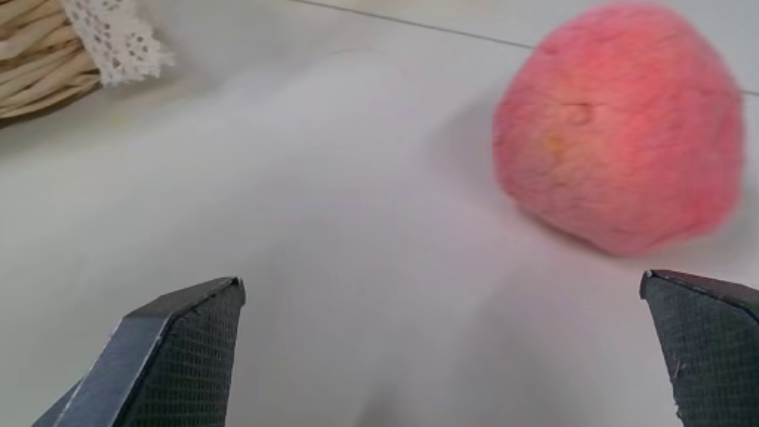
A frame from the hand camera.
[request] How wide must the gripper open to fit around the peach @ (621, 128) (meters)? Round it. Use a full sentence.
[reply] The estimated width of the peach @ (621, 128) is 0.06 meters.
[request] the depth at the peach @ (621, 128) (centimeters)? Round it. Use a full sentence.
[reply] From the lens, the peach @ (621, 128) is about 14 centimeters away.
